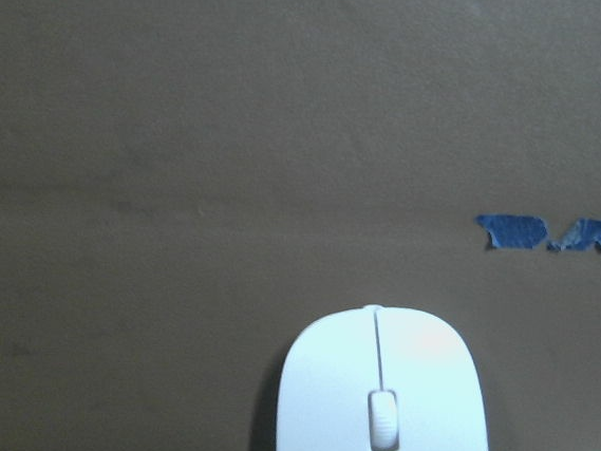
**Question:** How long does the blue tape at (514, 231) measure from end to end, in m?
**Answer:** 0.019 metres

